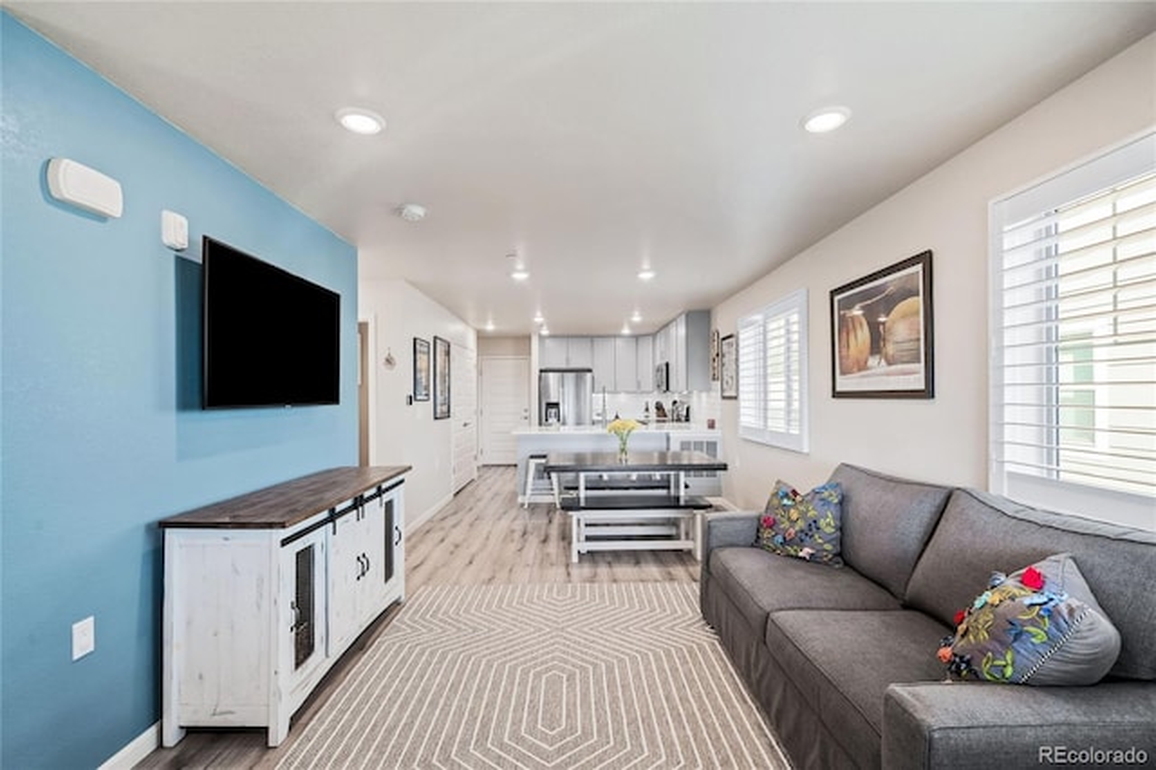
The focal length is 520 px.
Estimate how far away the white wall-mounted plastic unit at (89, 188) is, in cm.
169.9
